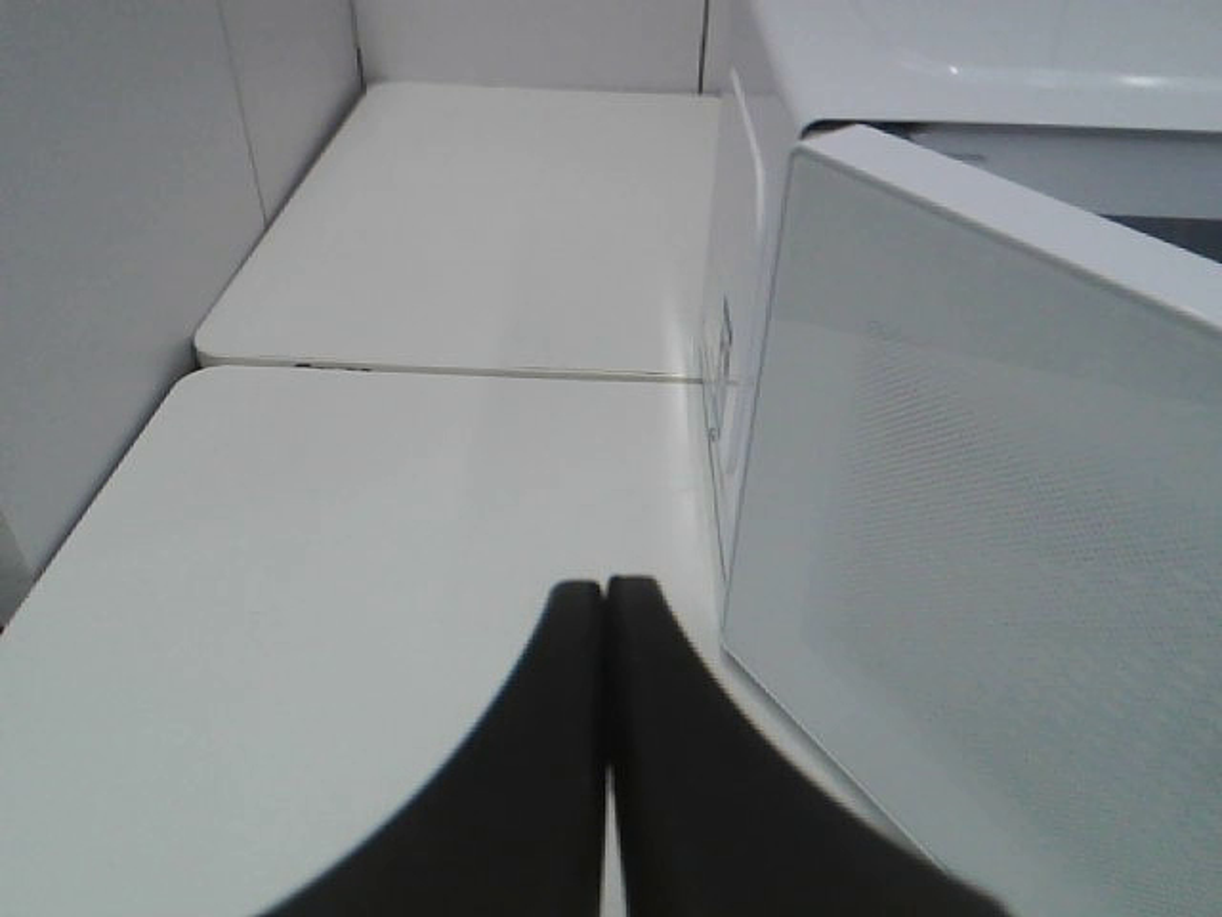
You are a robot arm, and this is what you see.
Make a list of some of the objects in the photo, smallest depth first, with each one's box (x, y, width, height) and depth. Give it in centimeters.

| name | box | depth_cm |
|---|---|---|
| white cabinet | [0, 367, 714, 550] | 46.5 |
| white cabinet | [195, 82, 523, 298] | 79.4 |

